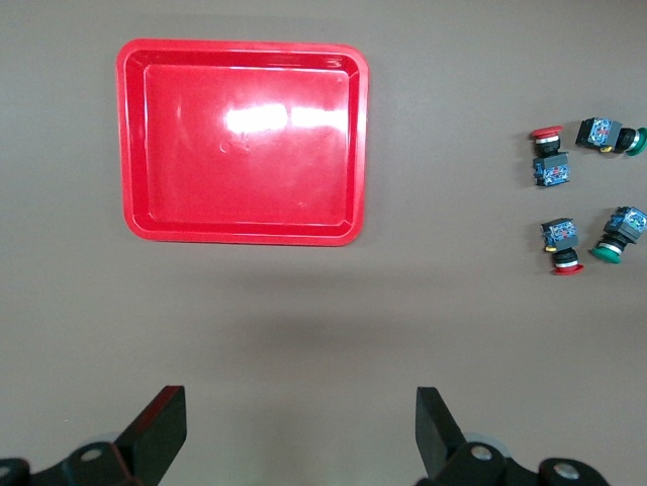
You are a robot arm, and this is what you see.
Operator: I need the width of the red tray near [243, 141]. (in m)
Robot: Best guess: 0.333m.
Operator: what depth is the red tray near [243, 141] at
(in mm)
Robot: Estimated at 552mm.
